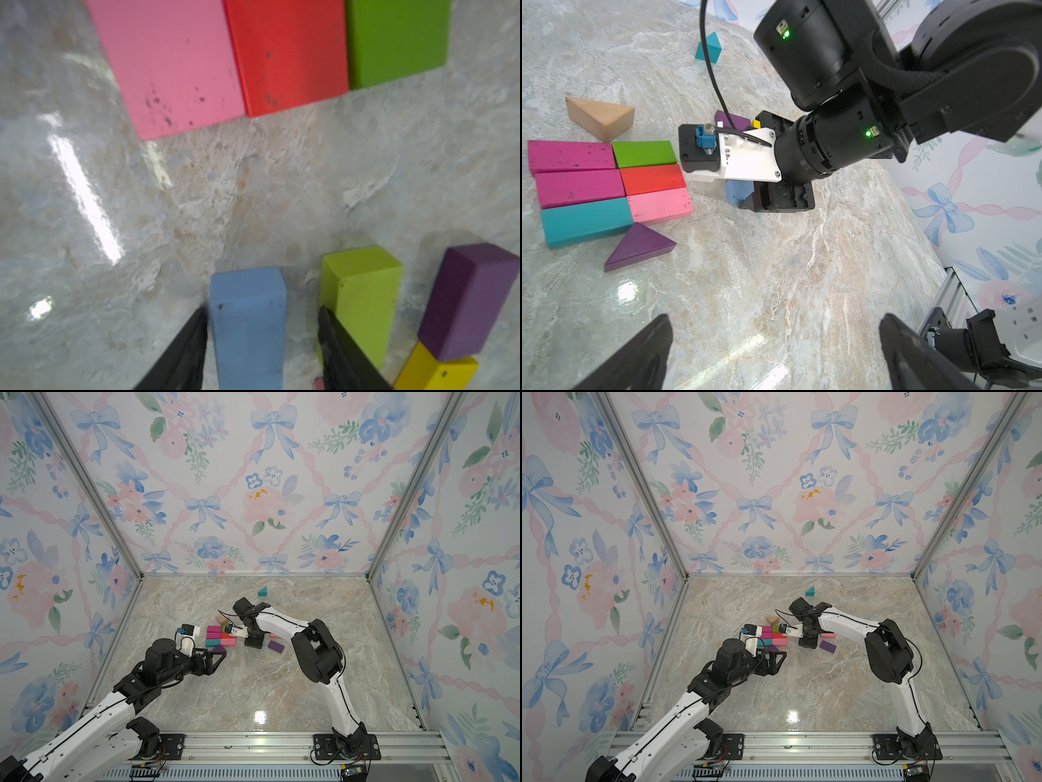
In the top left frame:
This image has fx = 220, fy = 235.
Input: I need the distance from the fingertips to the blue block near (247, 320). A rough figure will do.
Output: About 20 mm
